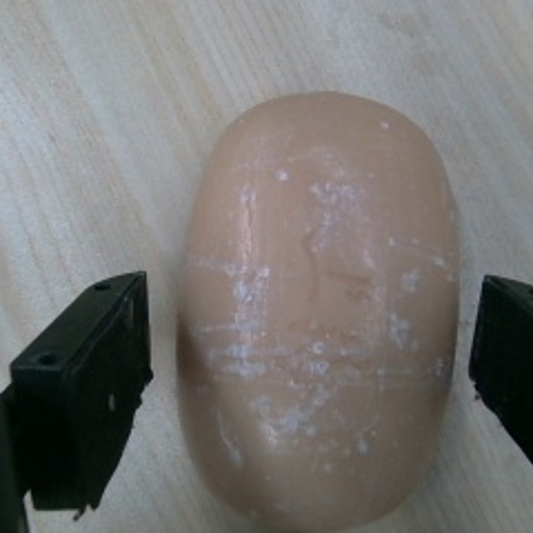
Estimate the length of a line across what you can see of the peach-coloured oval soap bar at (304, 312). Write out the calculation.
Physical size: about 5.5 cm
Edge pixels: (180, 312), (456, 312)
Size in pixels = 456 - 180 = 276 px
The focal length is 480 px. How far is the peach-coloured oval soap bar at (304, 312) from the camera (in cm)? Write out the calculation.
Depth = focal length * physical size / size in pixels = 480 * 5.5 / 276 = 9.6 cm
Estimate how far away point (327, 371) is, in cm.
9.2
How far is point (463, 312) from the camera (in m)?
0.120
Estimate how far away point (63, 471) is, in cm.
6.4
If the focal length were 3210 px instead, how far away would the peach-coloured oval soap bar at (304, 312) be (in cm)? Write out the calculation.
Depth = focal length * physical size / size in pixels = 3210 * 5.5 / 276 = 64.0 cm
